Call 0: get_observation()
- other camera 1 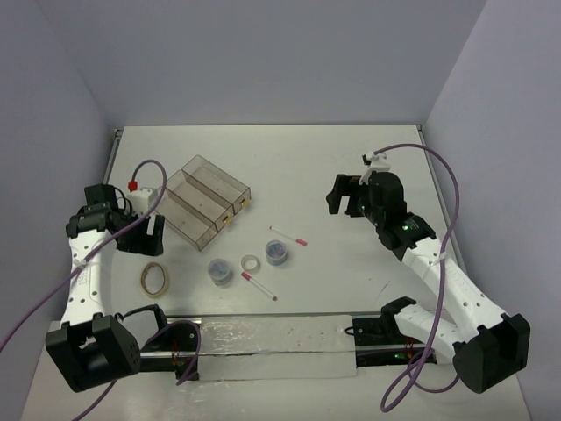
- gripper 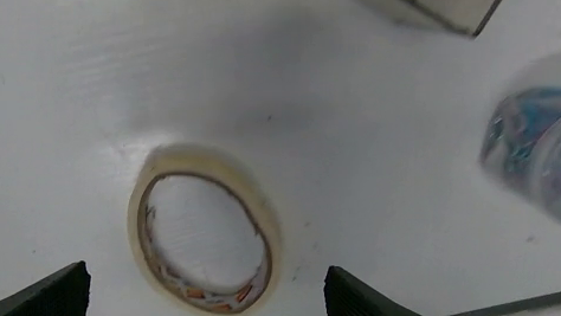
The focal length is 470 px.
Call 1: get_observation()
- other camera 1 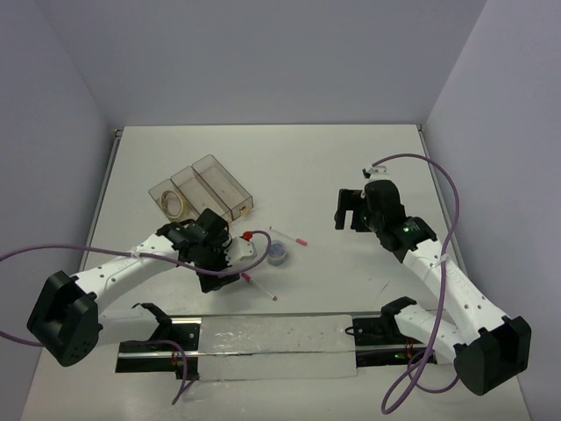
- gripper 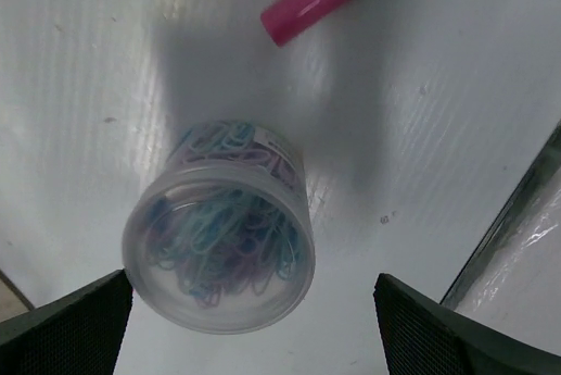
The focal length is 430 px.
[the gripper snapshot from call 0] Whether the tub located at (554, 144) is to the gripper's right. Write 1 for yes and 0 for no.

1

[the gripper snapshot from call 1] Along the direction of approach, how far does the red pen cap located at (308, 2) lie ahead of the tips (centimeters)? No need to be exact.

6 cm

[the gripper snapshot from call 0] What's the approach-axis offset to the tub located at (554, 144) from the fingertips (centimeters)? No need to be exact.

8 cm

